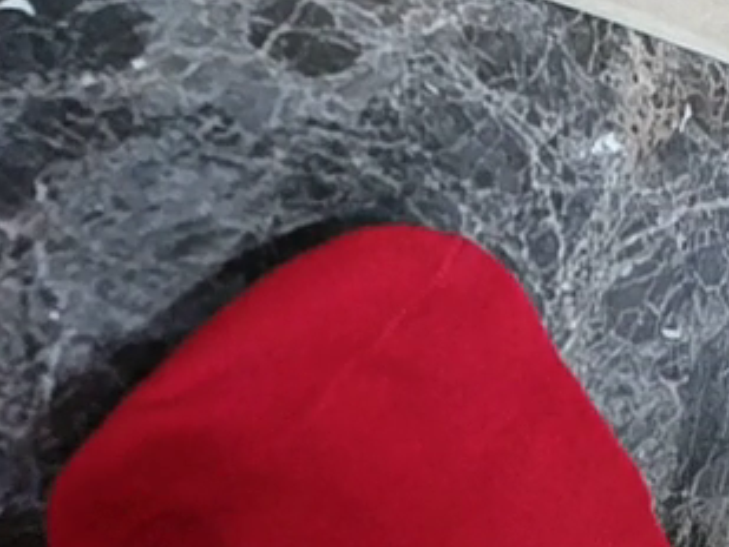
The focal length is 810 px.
the spot at pixel x=279, y=430 distance from lens:
11.2 cm
the spot at pixel x=12, y=416 distance from lens:
10.1 cm
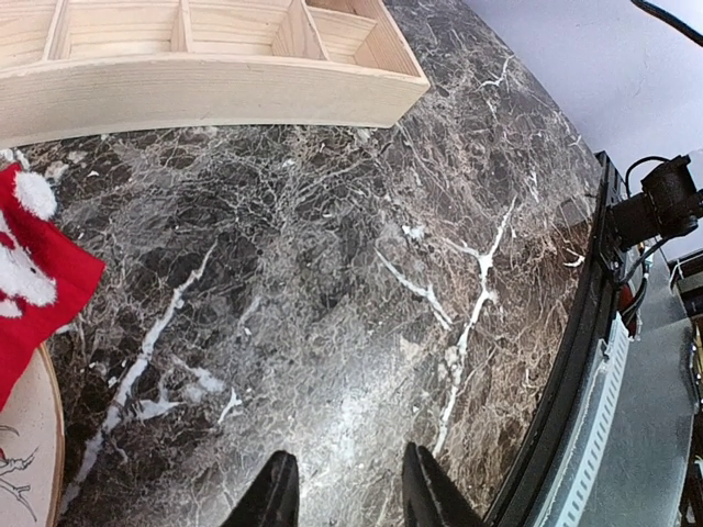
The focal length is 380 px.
the spot at pixel x=341, y=212 distance from lens:
22.8 cm
the spot at pixel x=309, y=511 distance from lens:
16.0 cm
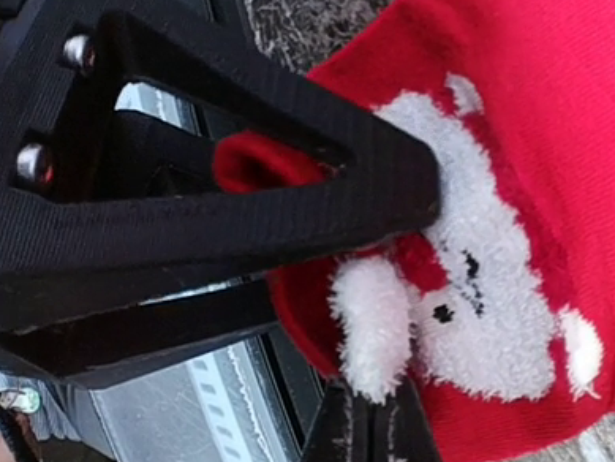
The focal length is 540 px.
the spot at pixel x=475, y=431 distance from lens:
8.9 cm
the spot at pixel x=468, y=196 distance from lens:
8.7 cm
